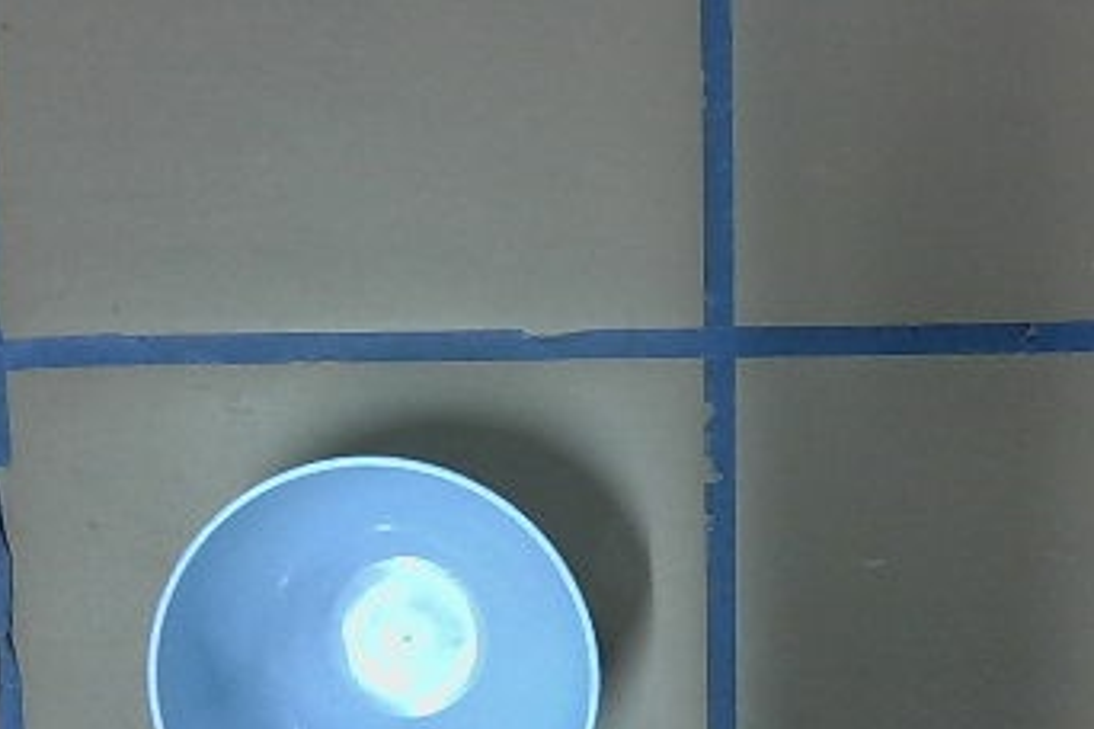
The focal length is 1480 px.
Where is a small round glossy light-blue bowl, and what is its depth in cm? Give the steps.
Location: (372, 644)
Endpoints: (152, 629), (594, 718)
Size in pixels = sqrt((594 - 152)**2 + (718 - 629)**2) = 451 px
True size ~ 13.7 cm
Depth = focal length * true size / size in pixels = 1480 * 13.7 / 451 = 45.0 cm
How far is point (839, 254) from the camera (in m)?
0.480
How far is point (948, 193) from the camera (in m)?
0.476
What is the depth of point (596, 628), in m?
0.499
